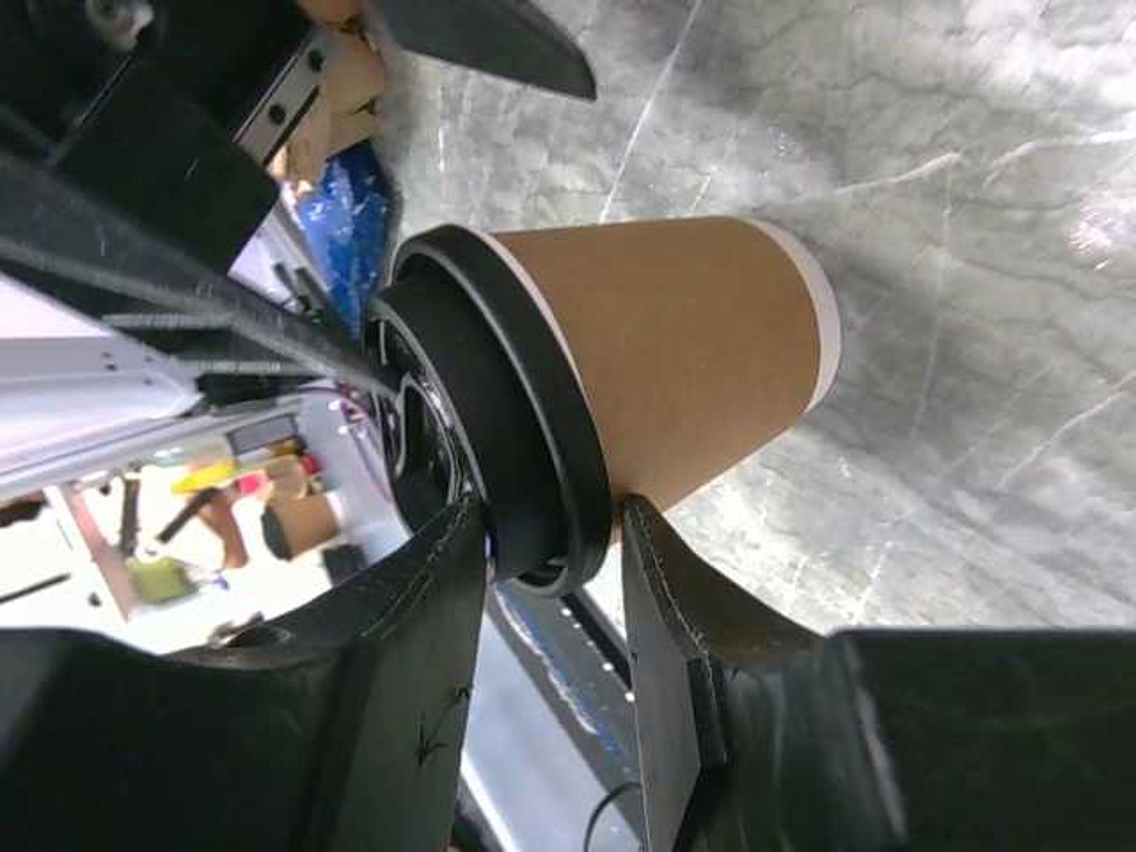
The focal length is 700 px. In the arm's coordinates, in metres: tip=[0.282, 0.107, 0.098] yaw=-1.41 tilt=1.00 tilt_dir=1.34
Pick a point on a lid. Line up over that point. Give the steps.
Lid: at (515, 444)
Going straight down, the gripper lands at: (787, 410)
Gap right in the image ≈ 0.004 m
Gap up in the image ≈ 0.022 m, after correcting for the viewing angle (in raw pixels, the point is below the landing spot)
Image right, in the arm's axes = (cos(yaw), sin(yaw)) = (cos(-1.41), sin(-1.41)) = (0.160, -0.987)
Image up, in the arm's axes = (-sin(yaw), cos(yaw)) = (0.987, 0.160)
Move = gap right × image right + gap up × image up = 0.004 × (0.160, -0.987) + 0.022 × (0.987, 0.160) = (0.022, 0.000) m
Target = tip + move = (0.282, 0.107) + (0.022, 0.000) = (0.304, 0.107) m
Distance to move = √(0.022² + 0.000²) = 0.022 m
Lined up to begin with (within 0.02 m)? 0.022 ≥ 0.02, so no
